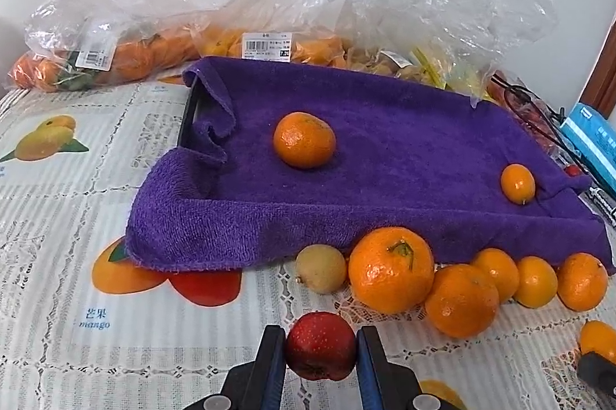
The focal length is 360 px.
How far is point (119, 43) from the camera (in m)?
0.259
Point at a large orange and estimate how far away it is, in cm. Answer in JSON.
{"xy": [391, 265], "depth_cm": 16.1}
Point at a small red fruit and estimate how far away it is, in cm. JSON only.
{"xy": [320, 349], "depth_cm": 10.6}
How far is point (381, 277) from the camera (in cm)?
16.2
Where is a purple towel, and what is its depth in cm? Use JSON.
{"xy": [420, 160], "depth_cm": 28.9}
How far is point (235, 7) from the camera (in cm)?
27.0
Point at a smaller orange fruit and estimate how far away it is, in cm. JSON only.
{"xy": [517, 184], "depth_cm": 27.1}
